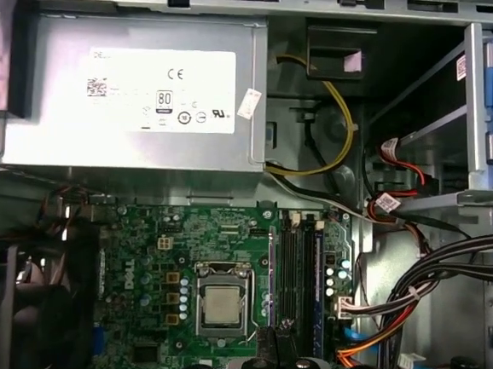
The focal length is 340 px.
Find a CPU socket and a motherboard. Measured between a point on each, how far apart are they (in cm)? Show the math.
CPU socket: pixel (222, 281), depth: about 30.2 cm
Motherboard: pixel (193, 277), depth: about 30.5 cm
Offset across the image: about 2.7 cm
Depth offset = 30.5 - 30.2 = 0.3 cm
Straight-line distance = sqrt(offset across the image^2 + depth offset^2) = sqrt(2.7^2 + 0.3^2) = 2.7 cm
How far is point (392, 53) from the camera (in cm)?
21.5
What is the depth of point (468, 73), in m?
0.179
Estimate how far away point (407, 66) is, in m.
0.236
